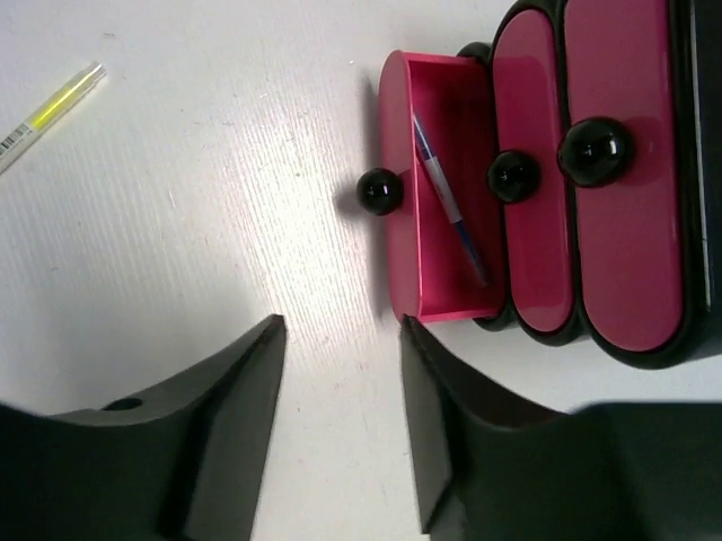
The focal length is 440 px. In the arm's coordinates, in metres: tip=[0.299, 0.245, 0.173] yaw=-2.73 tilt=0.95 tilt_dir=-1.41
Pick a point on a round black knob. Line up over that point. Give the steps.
Round black knob: pixel (596, 150)
Where the gripper would land: (275, 304)
Offset right in the image: about 0.108 m
Offset up in the image: about 0.071 m
Image right, in the arm's axes = (cos(yaw), sin(yaw)) = (cos(-2.73), sin(-2.73)) = (-0.916, -0.400)
Image up, in the arm's axes = (-sin(yaw), cos(yaw)) = (0.400, -0.916)
Move = offset right * image right + offset up * image up = 0.108 * (-0.916, -0.400) + 0.071 * (0.400, -0.916) = (-0.071, -0.108) m
New position = tip + move = (0.299, 0.245) + (-0.071, -0.108) = (0.228, 0.137) m
Distance to move = sqrt((-0.071)^2 + (-0.108)^2) = 0.129 m
Lined up to begin with (within 0.02 m)? 0.129 >= 0.02, so no
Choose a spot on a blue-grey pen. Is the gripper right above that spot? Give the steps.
Blue-grey pen: pixel (449, 203)
Where the gripper would land: (275, 304)
Offset right in the image: about 0.117 m
Offset up in the image: about 0.072 m
Image right, in the arm's axes = (cos(yaw), sin(yaw)) = (cos(-2.73), sin(-2.73)) = (-0.916, -0.400)
Image up, in the arm's axes = (-sin(yaw), cos(yaw)) = (0.400, -0.916)
Move = offset right * image right + offset up * image up = 0.117 * (-0.916, -0.400) + 0.072 * (0.400, -0.916) = (-0.078, -0.113) m
New position = tip + move = (0.299, 0.245) + (-0.078, -0.113) = (0.221, 0.132) m
Distance to move = sqrt((-0.078)^2 + (-0.113)^2) = 0.137 m
Lined up (within 0.02 m)? 0.137 >= 0.02, so no
